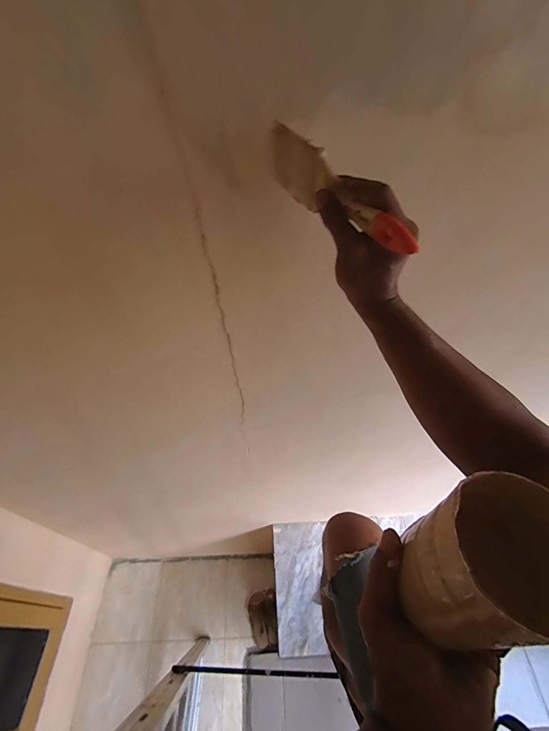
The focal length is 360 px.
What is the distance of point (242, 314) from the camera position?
0.634 metres

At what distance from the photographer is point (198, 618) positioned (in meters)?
1.875

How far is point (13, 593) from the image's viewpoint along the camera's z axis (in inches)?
57.43

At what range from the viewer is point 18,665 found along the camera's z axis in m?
1.522

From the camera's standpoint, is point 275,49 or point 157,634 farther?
point 157,634

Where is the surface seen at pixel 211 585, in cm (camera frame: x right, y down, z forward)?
(-34.9, 122.1, 197.0)

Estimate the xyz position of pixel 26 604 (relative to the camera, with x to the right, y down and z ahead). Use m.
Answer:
(-1.052, 1.016, 1.511)

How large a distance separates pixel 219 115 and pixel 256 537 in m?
2.096

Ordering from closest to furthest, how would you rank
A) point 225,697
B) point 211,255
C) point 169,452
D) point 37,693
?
point 211,255, point 169,452, point 37,693, point 225,697

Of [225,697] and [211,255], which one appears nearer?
[211,255]

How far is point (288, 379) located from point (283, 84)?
1.659 ft

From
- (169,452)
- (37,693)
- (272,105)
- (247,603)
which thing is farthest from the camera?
(247,603)

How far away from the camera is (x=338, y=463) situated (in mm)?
1184

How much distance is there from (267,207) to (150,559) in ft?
7.185

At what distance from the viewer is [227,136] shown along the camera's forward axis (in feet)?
1.360

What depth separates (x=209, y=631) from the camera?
181.8 centimetres

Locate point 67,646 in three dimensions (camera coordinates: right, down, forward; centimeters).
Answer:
(-95.6, 130.0, 164.2)

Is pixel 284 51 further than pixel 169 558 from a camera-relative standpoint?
No

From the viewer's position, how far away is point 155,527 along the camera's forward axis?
5.734ft

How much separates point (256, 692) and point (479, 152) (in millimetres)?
2226

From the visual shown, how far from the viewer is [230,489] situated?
131.3 cm

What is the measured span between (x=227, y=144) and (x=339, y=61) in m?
0.146

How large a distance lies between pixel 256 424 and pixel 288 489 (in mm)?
497
